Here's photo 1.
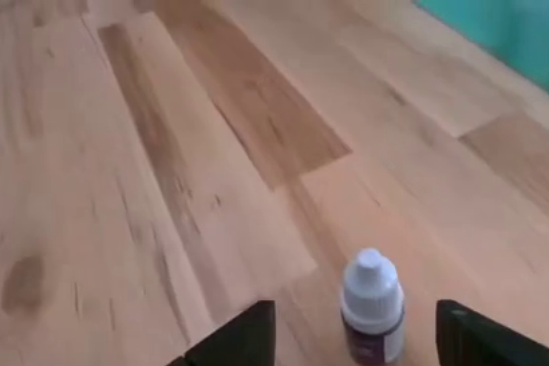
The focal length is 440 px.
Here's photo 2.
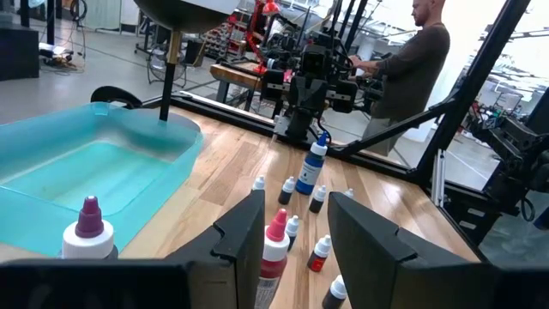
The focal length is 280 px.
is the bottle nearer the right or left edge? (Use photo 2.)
Left
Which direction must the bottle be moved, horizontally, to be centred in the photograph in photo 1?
Left
